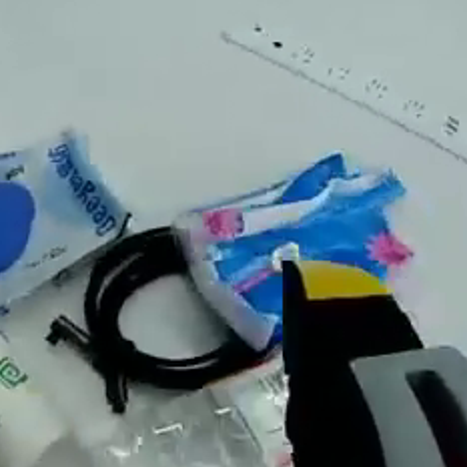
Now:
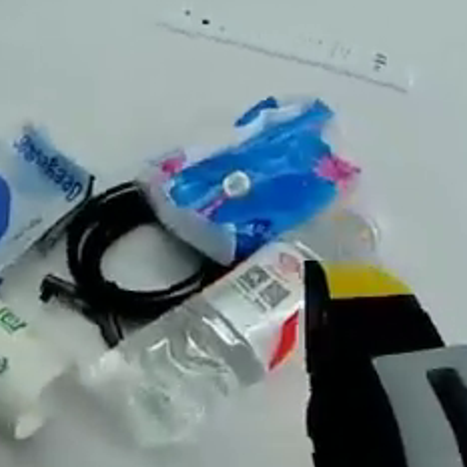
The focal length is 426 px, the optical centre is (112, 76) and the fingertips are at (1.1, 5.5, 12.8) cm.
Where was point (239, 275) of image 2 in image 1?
[269, 373]
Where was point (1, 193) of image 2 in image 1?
[24, 206]
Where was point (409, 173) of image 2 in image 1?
[461, 264]
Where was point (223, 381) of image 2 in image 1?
out of view
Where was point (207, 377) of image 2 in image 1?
out of view
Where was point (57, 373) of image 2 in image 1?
[54, 438]
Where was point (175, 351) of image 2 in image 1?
[184, 438]
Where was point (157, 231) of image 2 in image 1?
[187, 288]
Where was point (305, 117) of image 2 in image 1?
[375, 192]
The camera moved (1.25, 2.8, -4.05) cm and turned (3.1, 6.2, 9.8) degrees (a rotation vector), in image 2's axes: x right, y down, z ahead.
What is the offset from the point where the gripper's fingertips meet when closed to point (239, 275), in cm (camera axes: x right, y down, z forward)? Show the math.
Match in image 1: (269, 373)
Lens distortion: too large to triangulate
Estimated depth ≈ 18.4 cm
Right of the camera ≈ 6.2 cm
Down from the camera ≈ 9.6 cm
From the fingertips = (right, down, depth) - fingertips = (6.2, 9.6, 18.4) - (1.1, 5.5, 12.8) = (5.1, 4.1, 5.6) cm
Is that point where the fingertips would close? no
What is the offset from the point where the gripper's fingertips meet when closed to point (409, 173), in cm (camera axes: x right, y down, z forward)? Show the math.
Match in image 1: (461, 264)
Lens distortion: too large to triangulate
Estimated depth ≈ 26.1 cm
Right of the camera ≈ 22.7 cm
Down from the camera ≈ 7.4 cm
From the fingertips = (right, down, depth) - fingertips = (22.7, 7.4, 26.1) - (1.1, 5.5, 12.8) = (21.6, 1.9, 13.3) cm
Is that point where the fingertips would close? no
